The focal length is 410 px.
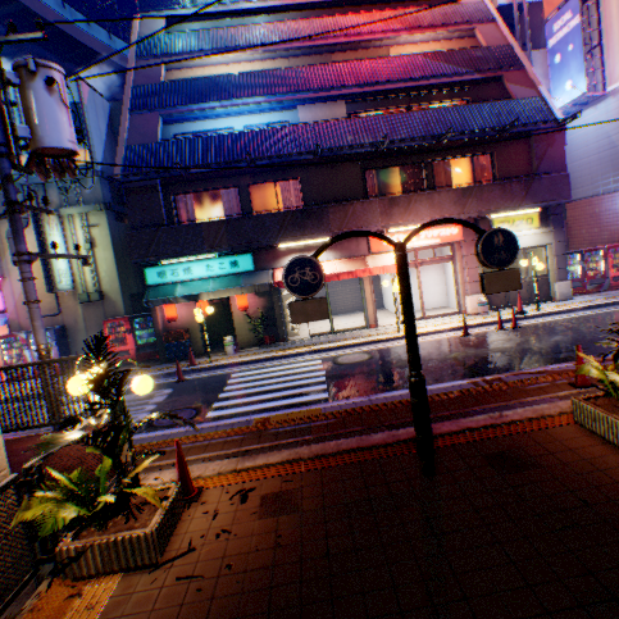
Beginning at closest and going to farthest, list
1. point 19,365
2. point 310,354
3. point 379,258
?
point 19,365 < point 310,354 < point 379,258

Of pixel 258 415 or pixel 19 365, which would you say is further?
pixel 258 415

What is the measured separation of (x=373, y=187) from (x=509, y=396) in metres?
11.8

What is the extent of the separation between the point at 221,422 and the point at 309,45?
18021mm

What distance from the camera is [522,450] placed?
19.0 feet

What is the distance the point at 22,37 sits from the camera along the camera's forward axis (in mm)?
7676

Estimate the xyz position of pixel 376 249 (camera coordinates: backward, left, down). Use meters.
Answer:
(-17.20, -2.88, -2.59)

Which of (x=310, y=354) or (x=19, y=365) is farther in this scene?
(x=310, y=354)

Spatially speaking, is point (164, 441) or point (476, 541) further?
point (164, 441)

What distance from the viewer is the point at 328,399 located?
10511mm

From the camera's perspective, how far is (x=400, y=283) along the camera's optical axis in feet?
17.5

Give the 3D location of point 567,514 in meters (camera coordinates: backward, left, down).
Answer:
(-4.37, -2.82, 2.23)

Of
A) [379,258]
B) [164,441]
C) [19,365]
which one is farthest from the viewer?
[379,258]

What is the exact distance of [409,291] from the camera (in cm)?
531

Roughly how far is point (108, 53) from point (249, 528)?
46165mm

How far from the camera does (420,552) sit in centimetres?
424

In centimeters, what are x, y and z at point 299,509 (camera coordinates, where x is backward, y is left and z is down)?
(-539, 11, 256)

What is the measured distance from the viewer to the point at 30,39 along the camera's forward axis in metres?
7.68

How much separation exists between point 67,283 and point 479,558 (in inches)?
747

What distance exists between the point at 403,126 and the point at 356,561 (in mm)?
16004

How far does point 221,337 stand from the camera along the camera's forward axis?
21537 millimetres

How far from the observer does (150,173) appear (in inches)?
627

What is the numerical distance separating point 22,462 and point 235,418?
3897mm
